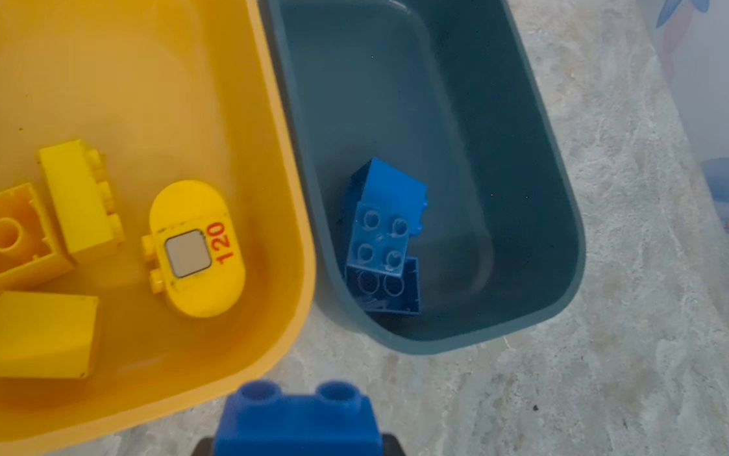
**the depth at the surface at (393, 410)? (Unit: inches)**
Maybe 10.5 in.

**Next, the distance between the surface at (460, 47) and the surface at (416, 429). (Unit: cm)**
Around 23.8 cm.

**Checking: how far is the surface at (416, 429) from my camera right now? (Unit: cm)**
27.1 cm, roughly.

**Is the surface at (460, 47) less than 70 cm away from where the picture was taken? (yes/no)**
yes

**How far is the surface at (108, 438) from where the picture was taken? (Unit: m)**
Looks like 0.194 m.

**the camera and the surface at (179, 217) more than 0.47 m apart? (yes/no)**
no

